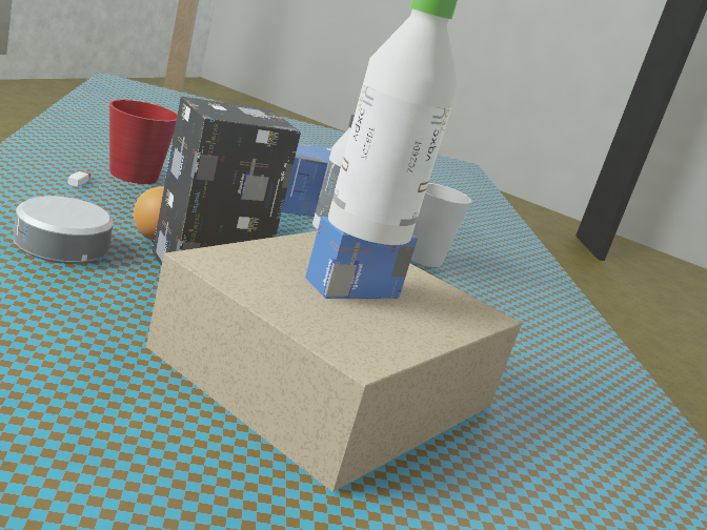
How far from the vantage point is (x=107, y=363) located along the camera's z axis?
58.5cm

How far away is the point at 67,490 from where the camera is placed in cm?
45.5

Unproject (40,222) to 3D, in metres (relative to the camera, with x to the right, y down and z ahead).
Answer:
(-0.275, -0.037, 0.699)

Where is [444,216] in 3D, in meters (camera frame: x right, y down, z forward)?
(0.106, -0.057, 0.929)

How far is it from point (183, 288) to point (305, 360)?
12.3 centimetres

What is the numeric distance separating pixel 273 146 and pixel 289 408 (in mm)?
278

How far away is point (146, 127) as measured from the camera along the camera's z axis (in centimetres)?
92.5

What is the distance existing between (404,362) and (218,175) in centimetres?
27.5

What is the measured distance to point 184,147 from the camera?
71.7 cm

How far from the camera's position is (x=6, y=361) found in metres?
0.555

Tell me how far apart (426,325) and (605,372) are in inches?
11.78

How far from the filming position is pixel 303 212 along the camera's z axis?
3.319ft

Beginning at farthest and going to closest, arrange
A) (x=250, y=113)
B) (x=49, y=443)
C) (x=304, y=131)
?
(x=304, y=131) > (x=250, y=113) > (x=49, y=443)

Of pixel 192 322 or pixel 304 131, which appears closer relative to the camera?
pixel 192 322

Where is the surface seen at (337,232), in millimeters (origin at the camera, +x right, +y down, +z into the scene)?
(-12, -23, 577)

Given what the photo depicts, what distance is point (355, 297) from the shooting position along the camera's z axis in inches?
23.73

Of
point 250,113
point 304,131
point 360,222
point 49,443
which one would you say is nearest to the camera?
point 49,443

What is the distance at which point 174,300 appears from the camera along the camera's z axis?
590mm

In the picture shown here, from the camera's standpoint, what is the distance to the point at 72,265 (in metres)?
0.716

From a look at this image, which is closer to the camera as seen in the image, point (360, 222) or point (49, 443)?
point (49, 443)

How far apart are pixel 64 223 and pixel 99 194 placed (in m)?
0.194

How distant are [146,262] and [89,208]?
0.073 metres
